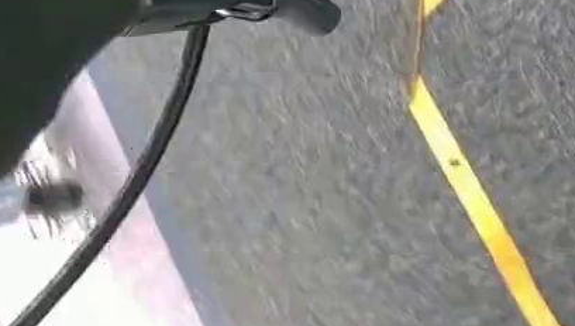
pixel (271, 213) distance from lens	49.8 in
pixel (276, 256) depth value	51.4 in
pixel (376, 10) camera distance	34.5 in
pixel (348, 54) observed depth	37.3 in
pixel (530, 11) distance from viewpoint	26.8 in
pixel (312, 68) depth	40.5 in
